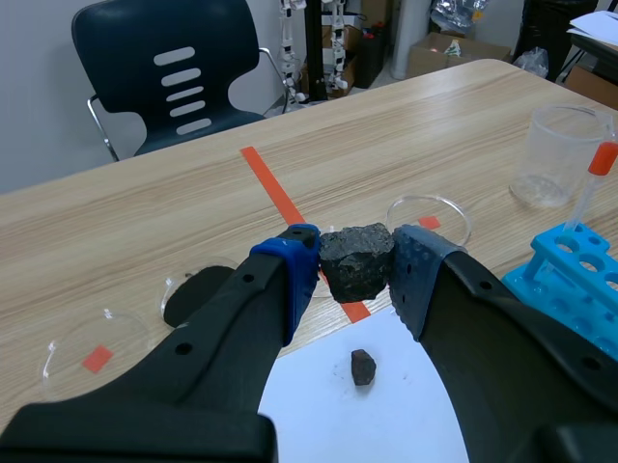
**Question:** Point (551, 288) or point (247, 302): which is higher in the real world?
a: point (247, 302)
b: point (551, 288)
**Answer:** a

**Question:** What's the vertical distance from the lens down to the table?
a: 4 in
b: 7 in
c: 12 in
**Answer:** c

